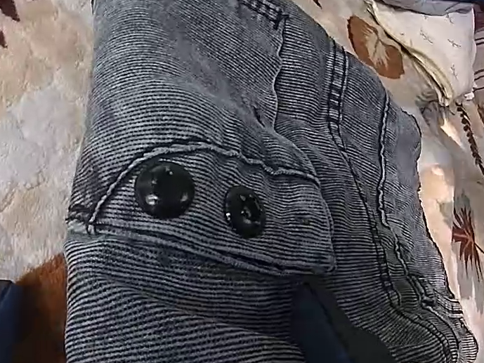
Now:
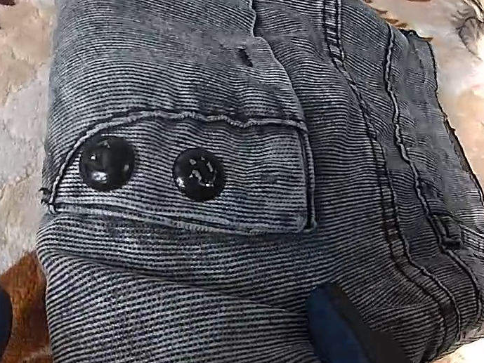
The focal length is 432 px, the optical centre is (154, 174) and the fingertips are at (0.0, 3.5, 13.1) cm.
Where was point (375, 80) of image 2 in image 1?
[369, 142]
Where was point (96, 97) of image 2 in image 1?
[155, 119]
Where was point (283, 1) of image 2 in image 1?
[304, 54]
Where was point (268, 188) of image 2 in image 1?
[303, 229]
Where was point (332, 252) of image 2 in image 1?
[349, 294]
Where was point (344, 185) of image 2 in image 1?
[350, 237]
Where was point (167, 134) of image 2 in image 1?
[220, 168]
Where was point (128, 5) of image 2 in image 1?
[176, 31]
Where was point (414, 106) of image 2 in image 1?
[401, 172]
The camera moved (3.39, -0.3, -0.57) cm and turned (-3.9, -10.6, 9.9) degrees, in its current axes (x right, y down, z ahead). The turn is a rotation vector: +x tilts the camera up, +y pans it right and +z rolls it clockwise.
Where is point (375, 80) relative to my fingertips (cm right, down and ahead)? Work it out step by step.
Match in image 1: (369, 142)
Lens distortion: large, but it has little effect on this depth
Without the rotation = (369, 142) rotated by (3.9, 10.6, -9.9) degrees = (470, 58)
Parallax in x = 470 - 375 = 95 px
Pixels from centre = 470 - 154 = 316 px
Depth = (focal length * move right - pixels from centre * move ahead) / parallax = (432 * 3.39 - 316 * (-0.57)) / 95 = (1464.48 - (-180.12)) / 95 = 1644.6 / 95 = 17.3 cm
Right of the camera ≈ 9.9 cm
Down from the camera ≈ -4.2 cm
Offset = (right, down, depth) - fingertips = (9.9, -4.2, 17.3) - (0.0, 3.5, 13.1) = (9.9, -7.7, 4.2) cm
Between the fingers? no
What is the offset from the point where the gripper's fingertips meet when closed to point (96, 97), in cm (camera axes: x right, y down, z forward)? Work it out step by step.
Match in image 1: (155, 119)
Lens distortion: small
Without the rotation = (155, 119) rotated by (3.9, 10.6, -9.9) degrees = (224, 81)
Parallax in x = 224 - 96 = 128 px
Pixels from centre = 224 - 154 = 70 px
Depth = (focal length * move right - pixels from centre * move ahead) / parallax = (432 * 3.39 - 70 * (-0.57)) / 128 = (1464.48 - (-39.9)) / 128 = 1504.38 / 128 = 11.8 cm
Right of the camera = (x - centre x) * depth / focal length = (96 - 154) * 11.8 / 432 = -1.6 cm
Down from the camera = (y - centre y) * depth / focal length = (97 - 174) * 11.8 / 432 = -2.1 cm
Offset = (right, down, depth) - fingertips = (-1.6, -2.1, 11.8) - (0.0, 3.5, 13.1) = (-1.6, -5.6, -1.3) cm
Between the fingers? no
